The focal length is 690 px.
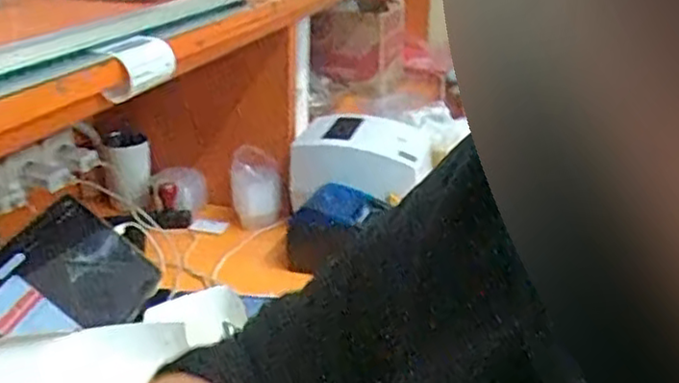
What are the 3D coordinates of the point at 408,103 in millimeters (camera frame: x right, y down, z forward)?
(192, -246, 1918)

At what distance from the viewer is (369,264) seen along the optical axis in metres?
0.338

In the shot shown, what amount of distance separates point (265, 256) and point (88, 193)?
0.317 meters

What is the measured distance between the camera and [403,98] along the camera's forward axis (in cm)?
192.3

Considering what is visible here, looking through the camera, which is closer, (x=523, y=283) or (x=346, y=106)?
(x=523, y=283)

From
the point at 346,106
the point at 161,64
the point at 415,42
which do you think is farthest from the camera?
the point at 415,42

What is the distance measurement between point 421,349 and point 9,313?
523mm

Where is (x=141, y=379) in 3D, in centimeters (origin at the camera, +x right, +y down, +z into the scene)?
(-20.3, 19.3, 70.7)

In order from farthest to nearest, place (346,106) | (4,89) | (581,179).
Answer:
1. (346,106)
2. (4,89)
3. (581,179)

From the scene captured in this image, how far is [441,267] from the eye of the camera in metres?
0.338

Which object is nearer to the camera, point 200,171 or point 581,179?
point 581,179

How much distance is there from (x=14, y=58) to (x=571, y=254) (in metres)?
0.448

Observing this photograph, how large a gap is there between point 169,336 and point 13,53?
0.974 feet

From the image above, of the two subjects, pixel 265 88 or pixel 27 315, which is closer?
pixel 27 315

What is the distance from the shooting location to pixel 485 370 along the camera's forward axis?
13.41 inches

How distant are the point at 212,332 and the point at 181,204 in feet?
1.212

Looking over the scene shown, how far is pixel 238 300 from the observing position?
0.928m

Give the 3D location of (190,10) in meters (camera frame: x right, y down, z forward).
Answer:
(-0.174, -0.212, 0.804)

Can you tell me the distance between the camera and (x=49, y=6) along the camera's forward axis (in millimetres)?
939

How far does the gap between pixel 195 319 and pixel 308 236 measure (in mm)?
211

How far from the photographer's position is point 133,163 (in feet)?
3.972

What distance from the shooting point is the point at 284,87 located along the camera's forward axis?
1.242 meters

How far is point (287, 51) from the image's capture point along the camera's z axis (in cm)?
119.8
